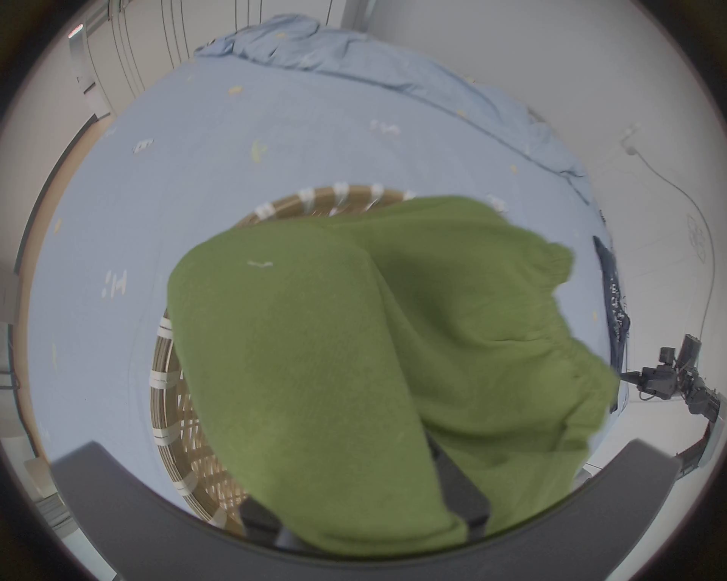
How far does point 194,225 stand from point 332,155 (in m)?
0.186

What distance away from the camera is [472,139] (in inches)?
13.00

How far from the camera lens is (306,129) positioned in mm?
225

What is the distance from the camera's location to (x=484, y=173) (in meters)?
0.301

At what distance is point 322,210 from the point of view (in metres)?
0.128

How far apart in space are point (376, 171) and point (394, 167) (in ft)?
0.102

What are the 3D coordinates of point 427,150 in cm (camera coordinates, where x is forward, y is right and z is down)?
(27.2, 10.4, -23.3)

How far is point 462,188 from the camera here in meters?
0.267

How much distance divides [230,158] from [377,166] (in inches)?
7.60

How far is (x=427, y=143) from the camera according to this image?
0.279 metres

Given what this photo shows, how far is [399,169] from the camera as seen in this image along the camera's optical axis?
24.2 cm

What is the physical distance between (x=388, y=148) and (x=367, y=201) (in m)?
0.190

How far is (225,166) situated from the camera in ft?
0.605

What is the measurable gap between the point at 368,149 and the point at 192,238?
9.74 inches

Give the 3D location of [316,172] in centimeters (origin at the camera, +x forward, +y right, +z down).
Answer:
(21.0, -5.7, -14.2)

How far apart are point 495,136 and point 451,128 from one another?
182 millimetres

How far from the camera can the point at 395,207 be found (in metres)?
0.135

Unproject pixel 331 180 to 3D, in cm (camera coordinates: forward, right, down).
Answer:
(21.1, -3.9, -13.0)
